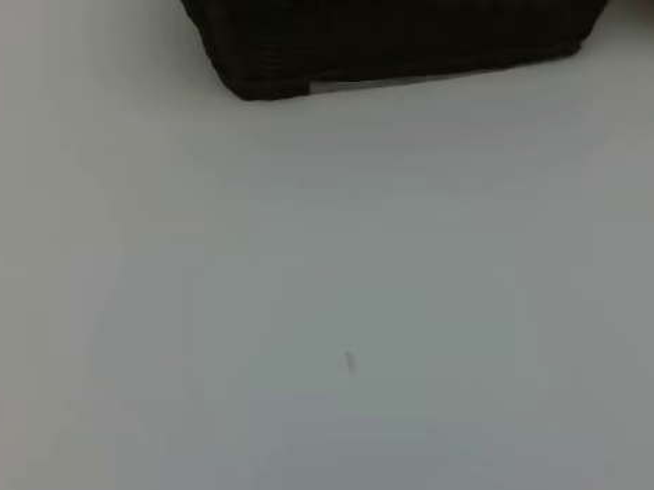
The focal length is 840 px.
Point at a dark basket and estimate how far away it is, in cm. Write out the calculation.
Position in the image: (379, 47)
Endpoints: (206, 50), (578, 50)
Span in pixels = 578 - 206 = 372 px
Real span ~ 23.7 cm
Depth = focal length * real span / span in pixels = 840 * 23.7 / 372 = 53.5 cm
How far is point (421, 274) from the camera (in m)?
0.465
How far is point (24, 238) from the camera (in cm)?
47.2
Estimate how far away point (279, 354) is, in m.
0.435
